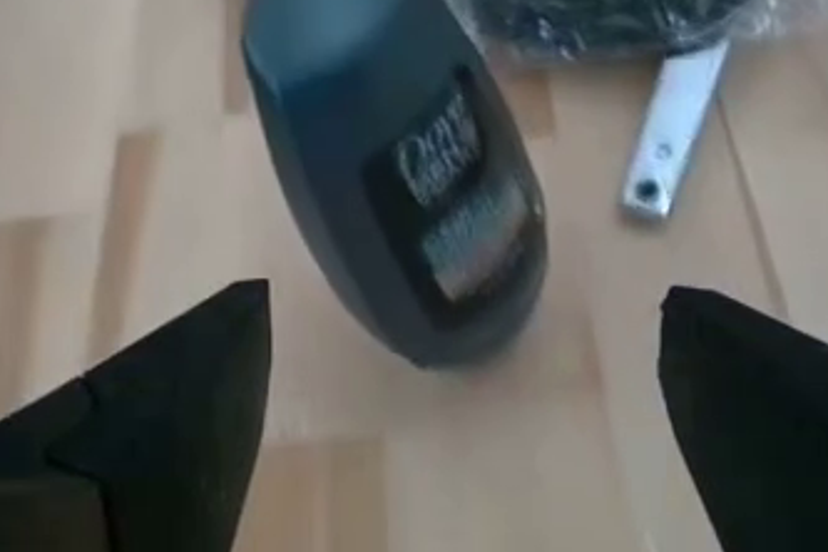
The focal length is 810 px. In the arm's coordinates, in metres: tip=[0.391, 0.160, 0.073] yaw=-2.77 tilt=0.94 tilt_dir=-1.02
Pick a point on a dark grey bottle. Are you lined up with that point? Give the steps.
Dark grey bottle: at (406, 177)
Where the gripper would land, going straight down: (528, 455)
Offset right in the picture ~ -0.009 m
Offset up in the picture ~ 0.024 m
Picture right, in the arm's axes = (cos(yaw), sin(yaw)) = (cos(-2.77), sin(-2.77)) = (-0.932, -0.363)
Picture up, in the arm's axes = (-sin(yaw), cos(yaw)) = (0.363, -0.932)
Move = offset right * picture right + offset up * picture up = -0.009 * (-0.932, -0.363) + 0.024 * (0.363, -0.932) = (0.017, -0.019) m
Target = tip + move = (0.391, 0.160) + (0.017, -0.019) = (0.408, 0.141) m
Distance to move = sqrt(0.017**2 + (-0.019)**2) = 0.025 m
Lined up (within 0.02 m)? 0.025 >= 0.02, so no
